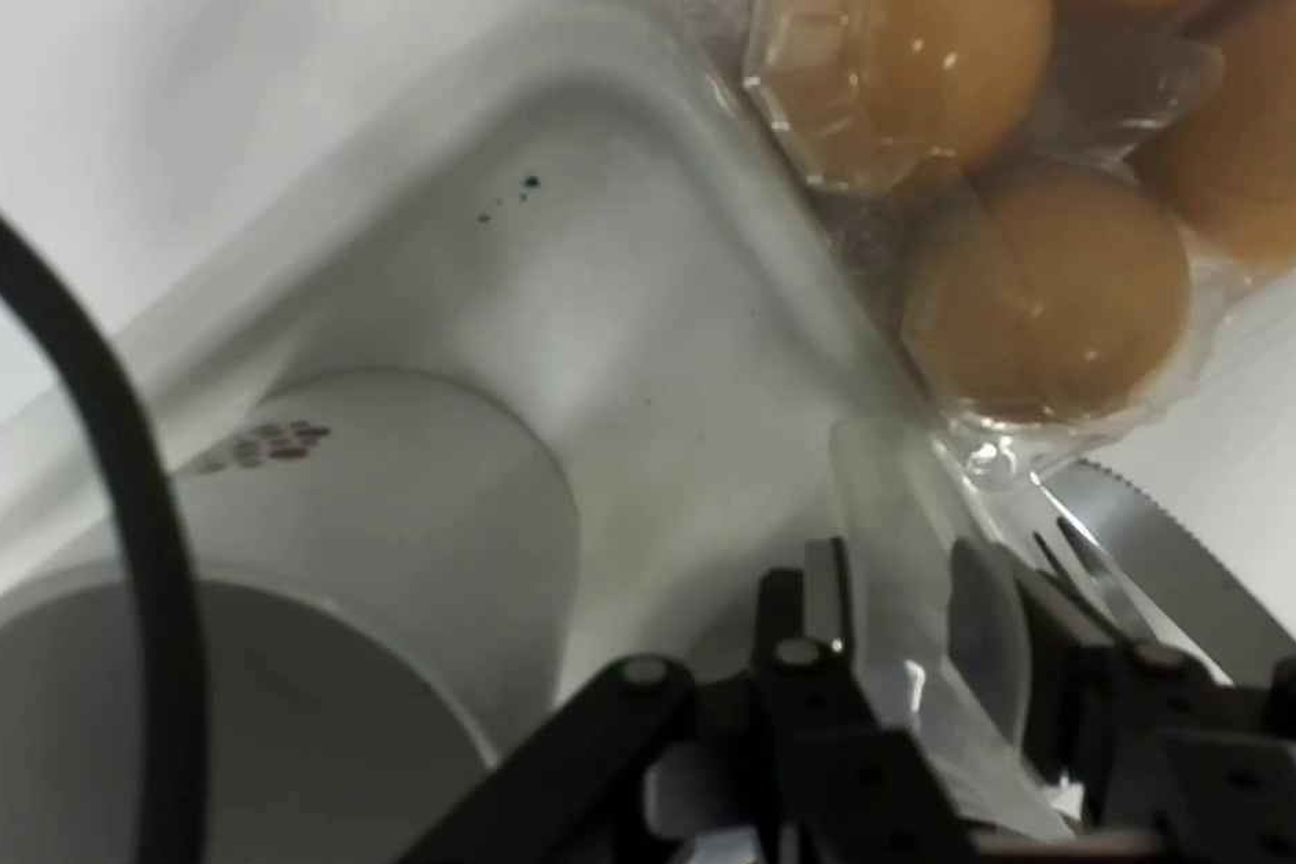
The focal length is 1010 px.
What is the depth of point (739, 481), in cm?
21.9
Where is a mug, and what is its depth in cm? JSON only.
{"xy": [444, 481], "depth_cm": 16.4}
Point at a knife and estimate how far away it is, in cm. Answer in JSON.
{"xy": [1190, 592], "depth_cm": 23.1}
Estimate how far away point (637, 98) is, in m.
0.173
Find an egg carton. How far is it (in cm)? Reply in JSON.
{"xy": [1134, 98], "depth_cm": 14.6}
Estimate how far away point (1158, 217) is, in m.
0.150
